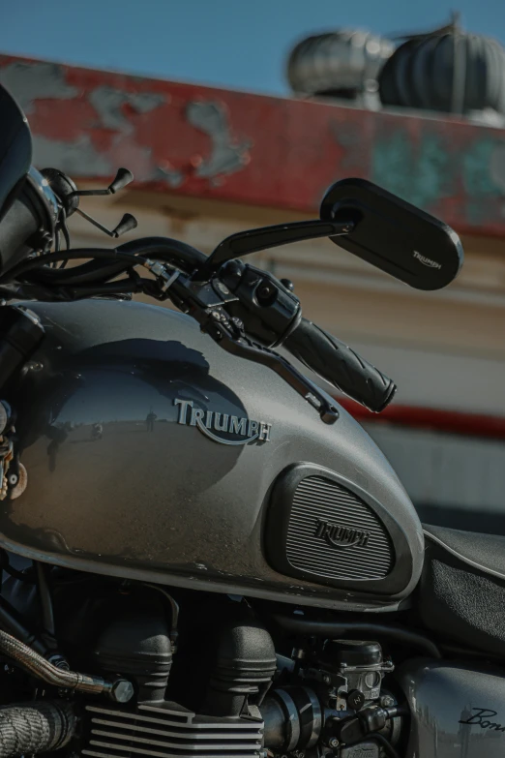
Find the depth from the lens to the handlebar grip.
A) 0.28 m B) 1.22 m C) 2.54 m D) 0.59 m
B)
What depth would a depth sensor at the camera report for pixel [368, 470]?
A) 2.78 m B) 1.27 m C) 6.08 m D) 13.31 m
B)
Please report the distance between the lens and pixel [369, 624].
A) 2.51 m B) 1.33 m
B)
